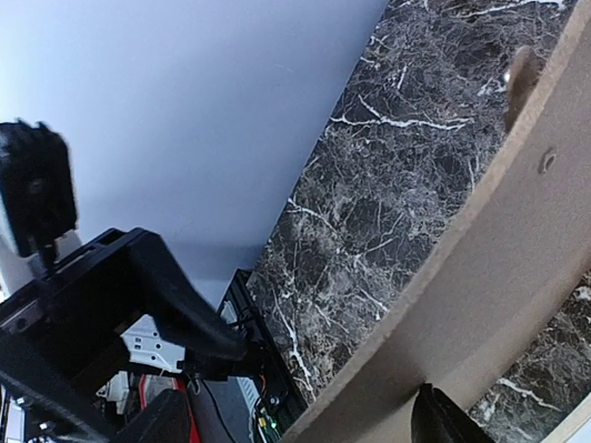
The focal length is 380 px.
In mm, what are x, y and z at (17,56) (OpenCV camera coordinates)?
(-422, -248, 432)

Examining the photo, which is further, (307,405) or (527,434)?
(307,405)

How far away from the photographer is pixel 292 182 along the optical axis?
2.338ft

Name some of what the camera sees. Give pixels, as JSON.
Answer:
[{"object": "board", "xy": [510, 239]}]

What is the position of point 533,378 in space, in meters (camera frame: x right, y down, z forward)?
(0.203, 0.134, 0.262)

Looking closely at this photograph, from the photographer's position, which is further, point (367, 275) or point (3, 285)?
point (367, 275)

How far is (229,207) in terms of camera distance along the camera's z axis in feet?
2.264

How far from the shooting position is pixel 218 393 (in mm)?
701

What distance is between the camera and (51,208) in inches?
5.34

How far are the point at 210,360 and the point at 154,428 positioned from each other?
449mm

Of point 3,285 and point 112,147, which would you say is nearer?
point 3,285

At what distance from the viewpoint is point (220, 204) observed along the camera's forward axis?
68.2 cm

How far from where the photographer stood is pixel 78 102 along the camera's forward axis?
1.663ft

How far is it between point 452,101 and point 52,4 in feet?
1.898

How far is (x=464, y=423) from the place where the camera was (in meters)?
0.071

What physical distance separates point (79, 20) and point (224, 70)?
0.820ft

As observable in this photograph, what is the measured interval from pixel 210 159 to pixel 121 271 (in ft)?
1.560

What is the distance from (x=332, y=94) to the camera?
65.9 centimetres
